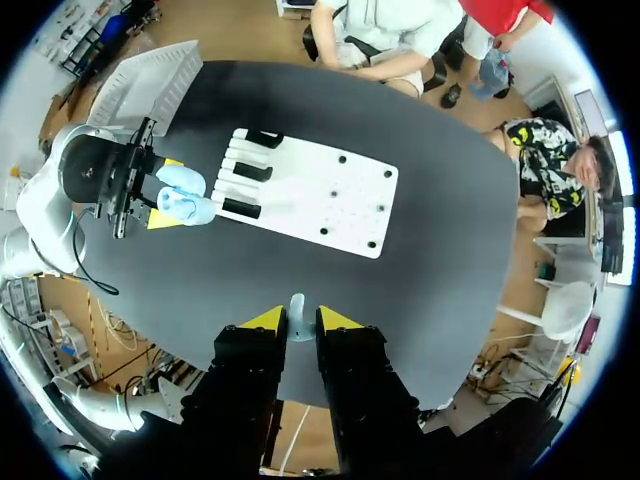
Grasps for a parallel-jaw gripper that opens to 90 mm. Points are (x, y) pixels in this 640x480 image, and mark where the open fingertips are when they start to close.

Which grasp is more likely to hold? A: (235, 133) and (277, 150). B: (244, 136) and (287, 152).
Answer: B

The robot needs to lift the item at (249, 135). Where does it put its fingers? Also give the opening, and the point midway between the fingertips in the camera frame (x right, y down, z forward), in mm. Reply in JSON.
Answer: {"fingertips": [[262, 152], [270, 131]], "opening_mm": 42, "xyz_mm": [-71, -153, 327]}

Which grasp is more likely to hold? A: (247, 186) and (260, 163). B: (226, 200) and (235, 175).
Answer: A

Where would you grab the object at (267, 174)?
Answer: [[251, 186], [259, 163]]

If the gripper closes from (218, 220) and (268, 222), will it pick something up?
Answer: No

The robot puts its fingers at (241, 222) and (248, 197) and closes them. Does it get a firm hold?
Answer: Yes

